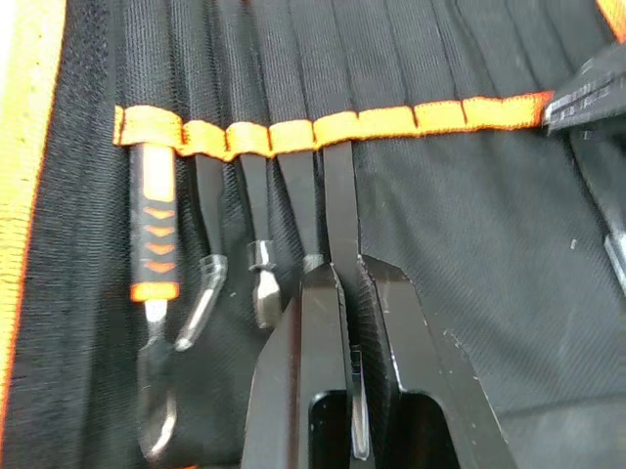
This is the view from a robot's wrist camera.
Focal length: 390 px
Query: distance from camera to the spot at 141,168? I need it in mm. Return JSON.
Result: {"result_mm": 99}
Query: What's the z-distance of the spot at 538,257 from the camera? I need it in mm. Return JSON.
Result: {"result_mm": 114}
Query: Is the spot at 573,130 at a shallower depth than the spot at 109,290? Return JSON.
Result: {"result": false}
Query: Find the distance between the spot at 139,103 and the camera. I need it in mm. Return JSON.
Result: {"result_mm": 104}
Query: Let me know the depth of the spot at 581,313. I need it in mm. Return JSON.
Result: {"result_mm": 109}
